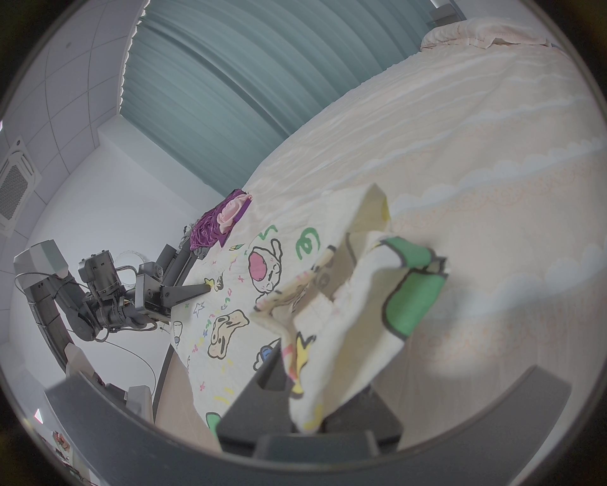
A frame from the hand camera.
Query: Distance of the spot at 402,204 from the lens? I need it in metres. A rough figure will do. Format: JSON
Result: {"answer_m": 0.1}
Query: The spot at 234,118 vs the spot at 290,168, which is nearer the lens? Format: JSON
Result: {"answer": "spot at 290,168"}
Query: What is the depth separation between the spot at 281,105 and the spot at 155,192, the farther of the two? I need it in metres. A rough figure will do. Format: JSON
Result: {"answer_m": 0.6}
Query: Depth check: which is nearer the camera, the spot at 155,233 or the spot at 176,339? Format: JSON
Result: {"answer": "spot at 176,339"}
Query: For the log: distance between the spot at 234,118 and the spot at 155,192? I need it in metres. A rough figure will do. Format: JSON
Result: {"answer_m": 1.6}
Query: How long would a straight line from the spot at 402,204 to the spot at 290,168 be? I need it in metres. A rough figure will do. Format: JSON
Result: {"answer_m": 0.4}
